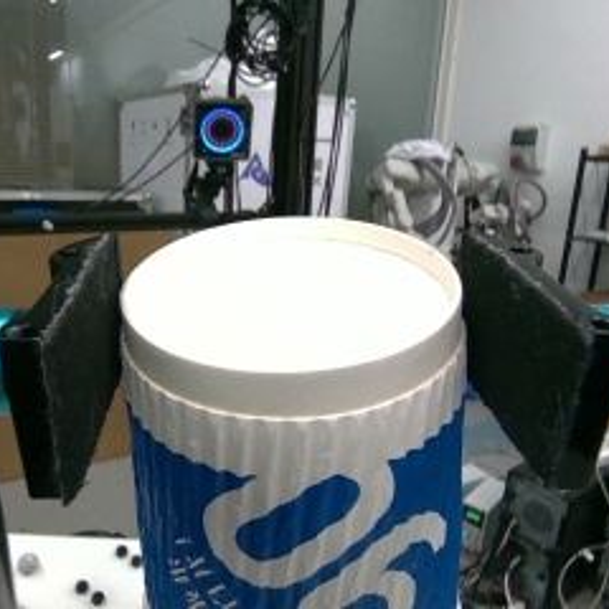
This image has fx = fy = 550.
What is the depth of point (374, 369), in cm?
7.7
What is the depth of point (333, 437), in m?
0.078
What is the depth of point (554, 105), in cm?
314.9
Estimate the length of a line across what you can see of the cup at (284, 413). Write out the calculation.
True size: about 5.5 cm
Edge pixels: (130, 413), (463, 413)
Size in the image = 463 - 130 = 333 px
